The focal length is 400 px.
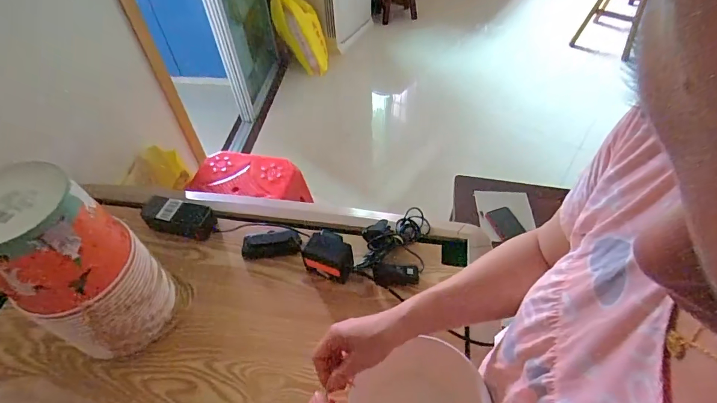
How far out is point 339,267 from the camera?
685 mm

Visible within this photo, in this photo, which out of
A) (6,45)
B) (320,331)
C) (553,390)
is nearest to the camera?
(553,390)

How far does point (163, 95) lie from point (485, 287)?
1267 mm

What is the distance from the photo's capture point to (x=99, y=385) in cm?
59.1

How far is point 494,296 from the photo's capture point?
472 mm

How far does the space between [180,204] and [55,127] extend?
2.677ft

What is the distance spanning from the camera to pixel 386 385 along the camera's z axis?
0.562 m

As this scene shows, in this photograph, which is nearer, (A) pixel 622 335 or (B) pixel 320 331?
(A) pixel 622 335

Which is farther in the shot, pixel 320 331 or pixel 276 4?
pixel 276 4

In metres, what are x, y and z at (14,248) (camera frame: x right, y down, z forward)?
(-0.379, 0.052, 0.440)

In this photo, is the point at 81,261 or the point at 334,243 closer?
the point at 81,261

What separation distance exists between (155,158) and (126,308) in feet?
2.680

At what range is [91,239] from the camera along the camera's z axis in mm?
501

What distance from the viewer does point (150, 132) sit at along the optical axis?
1.385m

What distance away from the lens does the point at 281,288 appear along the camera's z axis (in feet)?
2.349

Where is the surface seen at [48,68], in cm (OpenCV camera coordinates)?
(-91.1, -39.1, 117.2)

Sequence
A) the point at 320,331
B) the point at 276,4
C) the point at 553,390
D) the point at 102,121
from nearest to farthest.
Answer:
the point at 553,390 < the point at 320,331 < the point at 102,121 < the point at 276,4

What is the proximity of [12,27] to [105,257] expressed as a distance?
971 mm

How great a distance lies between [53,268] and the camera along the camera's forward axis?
0.480 m

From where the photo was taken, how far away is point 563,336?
0.316 metres

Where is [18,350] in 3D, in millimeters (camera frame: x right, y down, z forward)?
(-553, 242, 650)

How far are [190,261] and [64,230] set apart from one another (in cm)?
28.6

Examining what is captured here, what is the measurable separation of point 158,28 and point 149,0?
0.648 feet
